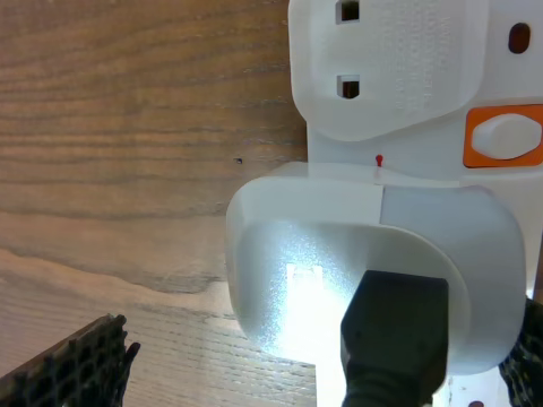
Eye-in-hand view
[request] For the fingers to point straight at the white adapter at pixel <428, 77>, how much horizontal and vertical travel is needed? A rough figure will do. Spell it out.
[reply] right: three centimetres, up: six centimetres
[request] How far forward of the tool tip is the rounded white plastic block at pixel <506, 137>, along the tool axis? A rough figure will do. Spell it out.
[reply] two centimetres
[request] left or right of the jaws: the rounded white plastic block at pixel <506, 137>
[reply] right
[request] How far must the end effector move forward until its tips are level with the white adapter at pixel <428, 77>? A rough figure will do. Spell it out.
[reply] two centimetres
